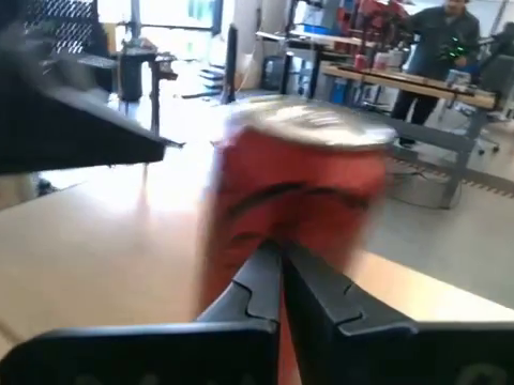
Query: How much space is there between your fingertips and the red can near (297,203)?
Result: ~1.7 cm
